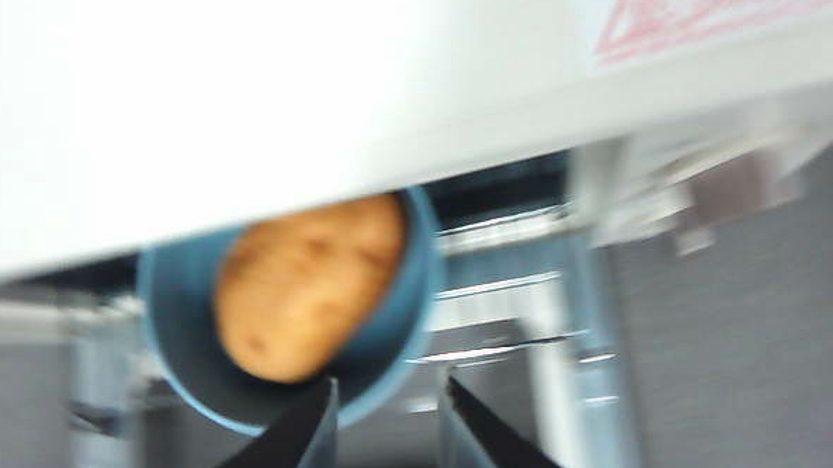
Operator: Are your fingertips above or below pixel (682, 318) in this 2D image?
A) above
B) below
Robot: B
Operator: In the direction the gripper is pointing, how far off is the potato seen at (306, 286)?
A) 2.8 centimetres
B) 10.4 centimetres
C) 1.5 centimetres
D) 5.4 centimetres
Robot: B
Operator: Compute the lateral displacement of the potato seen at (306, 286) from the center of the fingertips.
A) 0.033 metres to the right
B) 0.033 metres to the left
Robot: B
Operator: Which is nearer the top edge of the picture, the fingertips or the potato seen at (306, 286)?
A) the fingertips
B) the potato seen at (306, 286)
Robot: B
